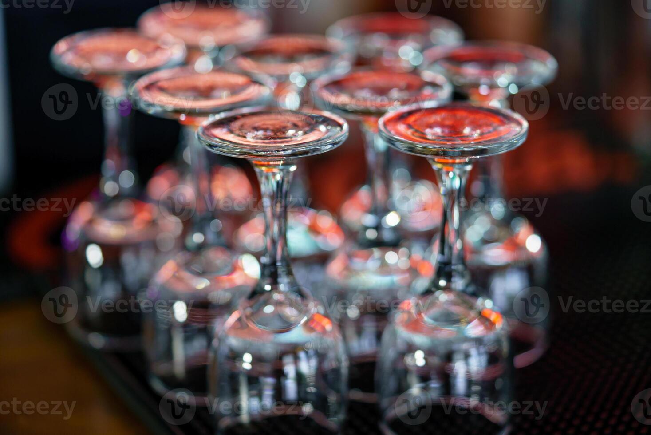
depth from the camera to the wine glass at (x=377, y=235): 64.7 cm
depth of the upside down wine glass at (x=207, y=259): 64.4 cm
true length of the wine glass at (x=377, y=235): 15.2 cm
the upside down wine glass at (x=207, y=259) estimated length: 14.8 cm
